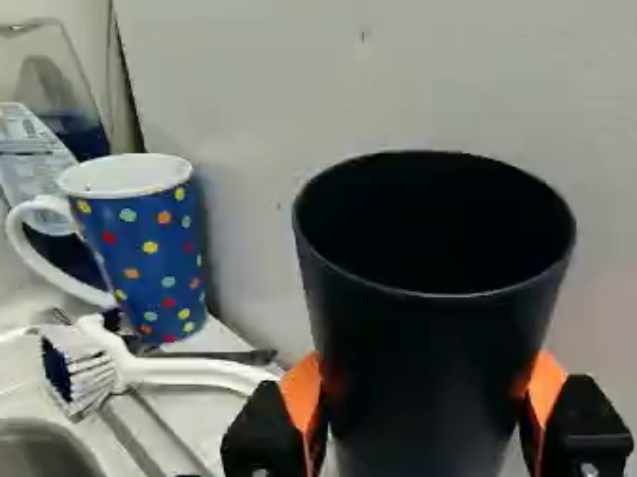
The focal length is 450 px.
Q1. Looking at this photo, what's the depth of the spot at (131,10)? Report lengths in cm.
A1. The depth is 39.9 centimeters.

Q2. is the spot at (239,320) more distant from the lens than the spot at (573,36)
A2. yes

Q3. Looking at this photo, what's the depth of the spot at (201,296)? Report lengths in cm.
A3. Somewhere near 42.8 centimeters.

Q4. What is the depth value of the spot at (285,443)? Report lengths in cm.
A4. Close to 12.4 centimeters.

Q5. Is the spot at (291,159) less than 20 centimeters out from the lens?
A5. no

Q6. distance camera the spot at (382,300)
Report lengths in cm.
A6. I'd say 10.2 centimeters.

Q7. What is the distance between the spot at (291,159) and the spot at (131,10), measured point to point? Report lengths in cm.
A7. Roughly 20.2 centimeters in a straight line.

